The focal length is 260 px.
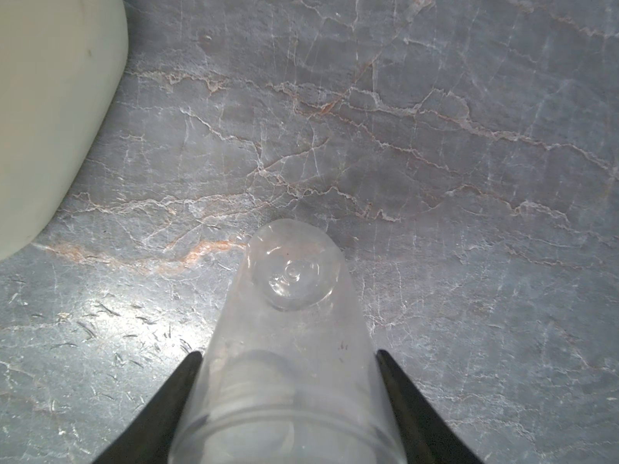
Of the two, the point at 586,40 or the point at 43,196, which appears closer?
the point at 43,196

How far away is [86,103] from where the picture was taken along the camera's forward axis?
0.123 meters

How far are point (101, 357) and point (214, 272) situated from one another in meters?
0.093

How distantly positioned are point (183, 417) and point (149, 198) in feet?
0.410

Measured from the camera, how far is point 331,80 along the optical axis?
0.157 meters

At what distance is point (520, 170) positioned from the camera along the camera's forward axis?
7.11 inches

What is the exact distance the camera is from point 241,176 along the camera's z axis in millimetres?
158

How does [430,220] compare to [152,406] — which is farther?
[430,220]

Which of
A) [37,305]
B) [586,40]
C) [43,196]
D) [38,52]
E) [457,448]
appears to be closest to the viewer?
[457,448]

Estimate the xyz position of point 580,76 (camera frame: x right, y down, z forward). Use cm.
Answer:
(17.1, -9.2, 17.7)

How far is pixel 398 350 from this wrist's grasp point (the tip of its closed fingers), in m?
0.119

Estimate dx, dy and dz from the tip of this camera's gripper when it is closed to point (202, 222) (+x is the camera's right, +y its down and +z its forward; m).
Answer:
(-0.061, -0.054, 0.063)

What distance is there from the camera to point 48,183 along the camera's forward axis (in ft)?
0.408

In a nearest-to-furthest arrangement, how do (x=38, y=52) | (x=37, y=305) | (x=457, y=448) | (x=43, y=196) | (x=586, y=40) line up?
(x=457, y=448) < (x=38, y=52) < (x=43, y=196) < (x=37, y=305) < (x=586, y=40)

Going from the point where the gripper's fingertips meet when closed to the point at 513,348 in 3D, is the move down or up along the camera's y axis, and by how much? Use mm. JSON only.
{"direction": "down", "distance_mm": 29}

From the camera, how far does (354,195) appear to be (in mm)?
169

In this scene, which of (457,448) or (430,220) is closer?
(457,448)

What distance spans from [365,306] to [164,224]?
0.141 m

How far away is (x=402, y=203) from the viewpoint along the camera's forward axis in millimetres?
173

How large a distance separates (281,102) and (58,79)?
0.349ft

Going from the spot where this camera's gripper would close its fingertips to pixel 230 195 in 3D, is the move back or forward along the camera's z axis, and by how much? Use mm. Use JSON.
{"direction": "forward", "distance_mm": 62}

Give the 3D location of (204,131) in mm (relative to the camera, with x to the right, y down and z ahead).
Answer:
(-64, -57, 151)

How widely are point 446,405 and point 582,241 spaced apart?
142 mm

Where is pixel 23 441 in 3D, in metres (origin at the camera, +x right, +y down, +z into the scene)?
(-0.196, 0.134, 0.165)

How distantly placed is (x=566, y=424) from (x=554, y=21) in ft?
0.866

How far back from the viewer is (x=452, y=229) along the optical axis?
18.0 cm

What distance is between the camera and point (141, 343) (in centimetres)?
16.5
